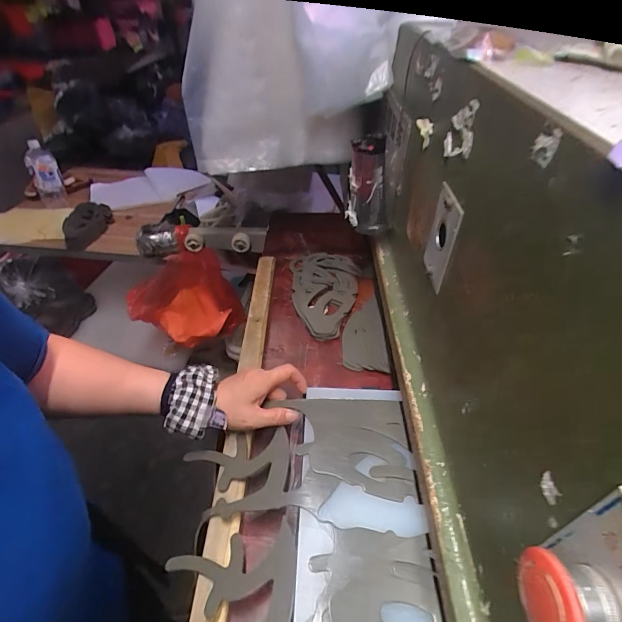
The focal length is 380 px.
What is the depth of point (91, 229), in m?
1.154
